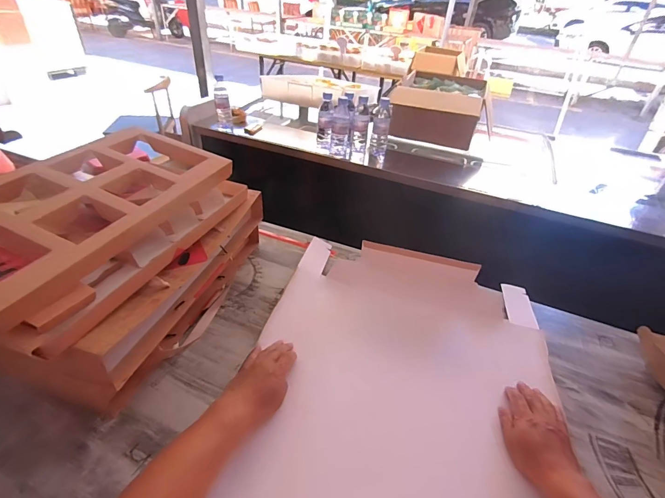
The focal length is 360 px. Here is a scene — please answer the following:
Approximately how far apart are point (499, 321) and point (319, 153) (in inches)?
31.64

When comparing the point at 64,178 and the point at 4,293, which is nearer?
the point at 4,293

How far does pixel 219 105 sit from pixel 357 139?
54.0cm

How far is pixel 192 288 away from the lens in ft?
2.143

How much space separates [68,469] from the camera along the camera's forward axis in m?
0.487

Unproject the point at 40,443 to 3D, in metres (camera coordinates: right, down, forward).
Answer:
(-0.419, 0.278, 0.510)

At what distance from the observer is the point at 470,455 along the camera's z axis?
623 millimetres

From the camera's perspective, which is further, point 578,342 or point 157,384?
point 578,342

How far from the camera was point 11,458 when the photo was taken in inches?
19.51

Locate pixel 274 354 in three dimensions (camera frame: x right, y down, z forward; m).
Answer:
(-0.100, 0.180, 0.610)

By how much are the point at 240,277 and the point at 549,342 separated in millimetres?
666

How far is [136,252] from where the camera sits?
1.946 ft

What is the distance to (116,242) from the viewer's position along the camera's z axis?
54.3 centimetres

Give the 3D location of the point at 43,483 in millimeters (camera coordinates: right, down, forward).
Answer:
(-382, 310, 472)

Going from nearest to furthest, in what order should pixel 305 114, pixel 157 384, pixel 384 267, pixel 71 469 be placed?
pixel 71 469 < pixel 157 384 < pixel 384 267 < pixel 305 114

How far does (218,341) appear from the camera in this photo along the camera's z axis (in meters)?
0.675

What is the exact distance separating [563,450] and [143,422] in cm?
61.2

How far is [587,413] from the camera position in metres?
0.613

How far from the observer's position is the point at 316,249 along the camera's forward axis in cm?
90.2

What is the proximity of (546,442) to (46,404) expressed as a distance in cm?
74.4

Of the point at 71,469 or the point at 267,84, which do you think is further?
the point at 267,84

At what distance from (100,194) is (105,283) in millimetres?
150

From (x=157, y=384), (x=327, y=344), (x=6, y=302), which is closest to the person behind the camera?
(x=6, y=302)
